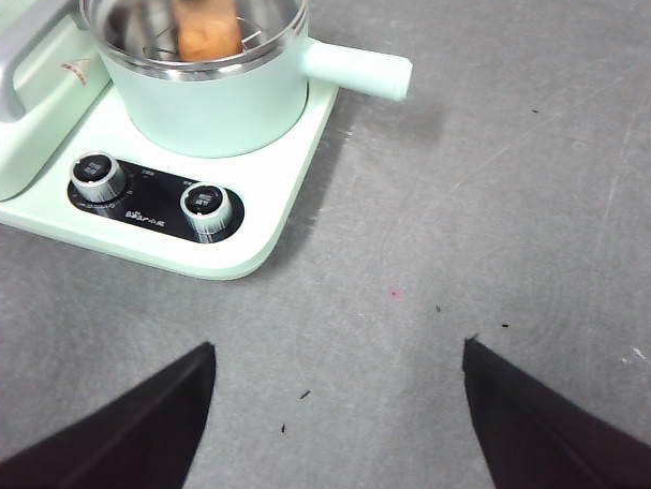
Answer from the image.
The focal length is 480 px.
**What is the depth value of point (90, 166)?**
It's 35.5 cm away.

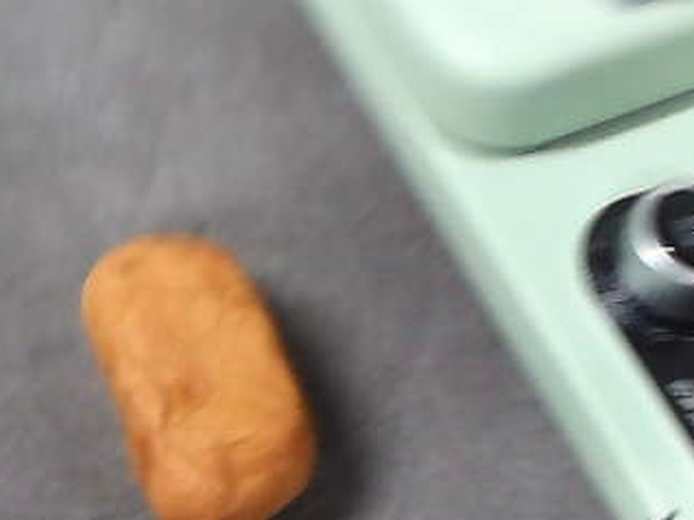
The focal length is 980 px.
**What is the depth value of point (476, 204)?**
It's 27.6 cm away.

